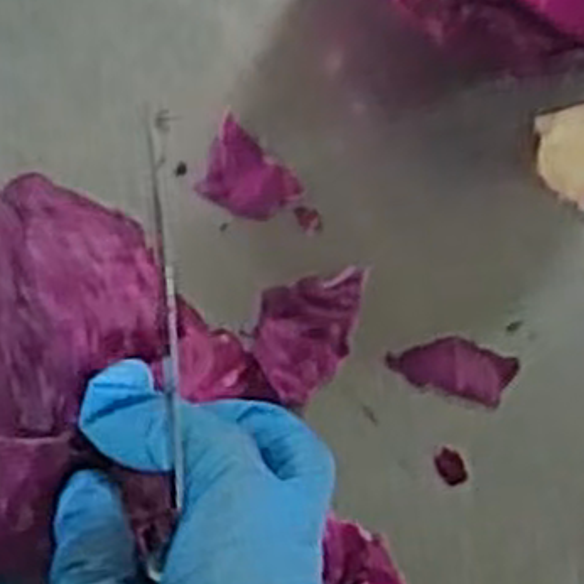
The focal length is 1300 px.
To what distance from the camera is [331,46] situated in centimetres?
50.2

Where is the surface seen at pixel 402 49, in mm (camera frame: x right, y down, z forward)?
(40, -90, 505)

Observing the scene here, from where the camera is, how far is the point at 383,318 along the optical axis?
1.545ft

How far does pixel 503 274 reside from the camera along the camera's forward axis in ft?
1.572

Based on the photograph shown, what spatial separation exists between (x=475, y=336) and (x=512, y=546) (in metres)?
0.075

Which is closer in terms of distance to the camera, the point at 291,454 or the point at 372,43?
the point at 291,454

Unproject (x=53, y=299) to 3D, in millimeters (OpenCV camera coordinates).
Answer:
(-62, 2, 336)

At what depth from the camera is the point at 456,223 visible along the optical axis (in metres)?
0.485

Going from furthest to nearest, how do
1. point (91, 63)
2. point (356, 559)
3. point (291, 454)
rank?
point (91, 63) → point (356, 559) → point (291, 454)

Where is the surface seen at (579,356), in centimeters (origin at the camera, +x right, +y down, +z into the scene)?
(10.2, 2.4, 47.5)

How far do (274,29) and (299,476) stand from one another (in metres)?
0.226

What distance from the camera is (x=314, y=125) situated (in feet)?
1.606

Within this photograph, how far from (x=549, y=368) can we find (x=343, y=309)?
3.00 inches

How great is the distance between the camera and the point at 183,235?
0.470 m

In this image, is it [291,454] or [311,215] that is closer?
[291,454]

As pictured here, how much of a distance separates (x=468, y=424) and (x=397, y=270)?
6.1cm

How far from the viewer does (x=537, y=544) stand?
0.456 metres

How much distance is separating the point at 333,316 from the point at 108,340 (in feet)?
0.445

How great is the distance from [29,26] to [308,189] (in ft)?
0.396

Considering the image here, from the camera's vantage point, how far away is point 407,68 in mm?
502

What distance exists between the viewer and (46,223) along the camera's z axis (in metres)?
0.350

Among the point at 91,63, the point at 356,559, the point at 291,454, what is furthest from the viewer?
the point at 91,63

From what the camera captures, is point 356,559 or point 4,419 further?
point 356,559
